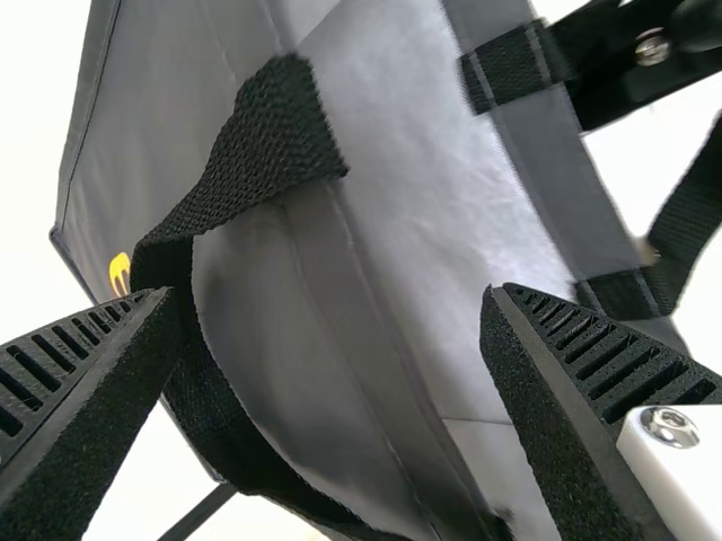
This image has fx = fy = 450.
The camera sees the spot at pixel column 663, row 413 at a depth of 6.3 cm.
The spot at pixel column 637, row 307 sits 19.5 cm from the camera.
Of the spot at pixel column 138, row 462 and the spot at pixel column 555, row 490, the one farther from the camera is the spot at pixel column 138, row 462.
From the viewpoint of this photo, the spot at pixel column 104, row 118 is 20.9 cm away.
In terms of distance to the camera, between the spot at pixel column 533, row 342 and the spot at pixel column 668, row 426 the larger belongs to the spot at pixel column 533, row 342.
